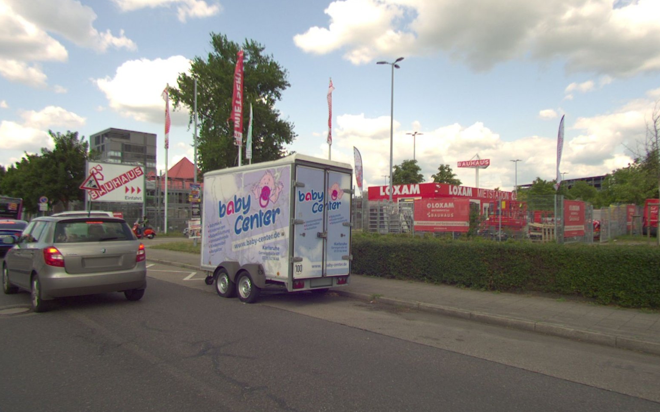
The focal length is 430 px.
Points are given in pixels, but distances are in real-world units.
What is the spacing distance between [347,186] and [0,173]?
72.7 metres

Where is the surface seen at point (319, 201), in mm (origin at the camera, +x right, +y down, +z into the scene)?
(-183, -90, 7808)

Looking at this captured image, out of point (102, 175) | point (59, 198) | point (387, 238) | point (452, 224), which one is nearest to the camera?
point (387, 238)

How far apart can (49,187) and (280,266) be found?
146 feet

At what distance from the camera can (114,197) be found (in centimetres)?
3281

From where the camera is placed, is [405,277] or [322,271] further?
[405,277]

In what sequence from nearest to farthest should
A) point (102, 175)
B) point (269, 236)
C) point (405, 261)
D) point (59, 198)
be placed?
point (269, 236) → point (405, 261) → point (102, 175) → point (59, 198)

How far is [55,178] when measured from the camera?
4207 cm

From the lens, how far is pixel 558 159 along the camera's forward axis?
1890 centimetres

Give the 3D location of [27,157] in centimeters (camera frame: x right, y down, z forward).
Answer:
(-4015, -634, 5715)

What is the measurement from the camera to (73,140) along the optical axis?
4341cm

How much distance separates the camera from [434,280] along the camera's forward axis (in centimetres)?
974

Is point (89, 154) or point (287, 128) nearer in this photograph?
point (89, 154)

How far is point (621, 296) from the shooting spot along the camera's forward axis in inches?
282

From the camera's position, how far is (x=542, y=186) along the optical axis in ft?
213

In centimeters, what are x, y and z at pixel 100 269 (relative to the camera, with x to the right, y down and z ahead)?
(-332, 89, 621)

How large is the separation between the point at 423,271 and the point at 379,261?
1.30m

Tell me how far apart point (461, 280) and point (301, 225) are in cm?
397

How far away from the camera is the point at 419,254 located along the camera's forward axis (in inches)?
392

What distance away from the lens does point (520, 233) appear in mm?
20162

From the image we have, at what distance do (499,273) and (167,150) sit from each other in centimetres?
3100

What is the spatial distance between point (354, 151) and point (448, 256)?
57.7 ft

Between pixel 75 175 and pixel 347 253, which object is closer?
pixel 347 253
